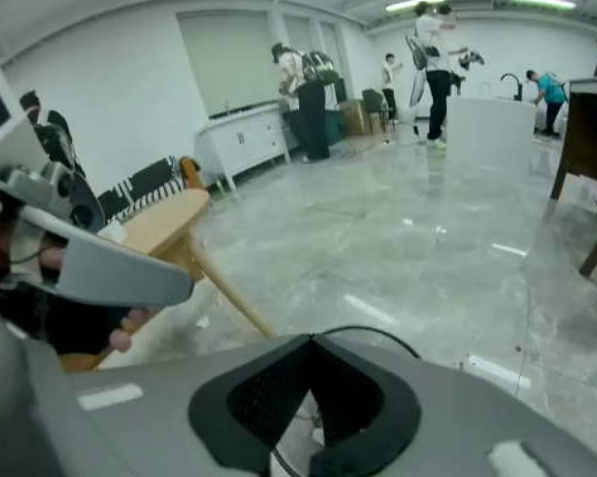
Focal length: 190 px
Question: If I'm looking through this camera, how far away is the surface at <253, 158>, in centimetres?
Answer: 221.0 centimetres

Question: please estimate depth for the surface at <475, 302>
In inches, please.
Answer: 17.0 inches

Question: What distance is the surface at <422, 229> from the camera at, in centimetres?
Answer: 77.1 centimetres

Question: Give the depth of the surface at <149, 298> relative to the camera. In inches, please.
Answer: 3.4 inches

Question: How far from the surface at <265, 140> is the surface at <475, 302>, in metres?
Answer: 2.500 metres

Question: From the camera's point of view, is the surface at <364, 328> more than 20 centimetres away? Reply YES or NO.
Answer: YES

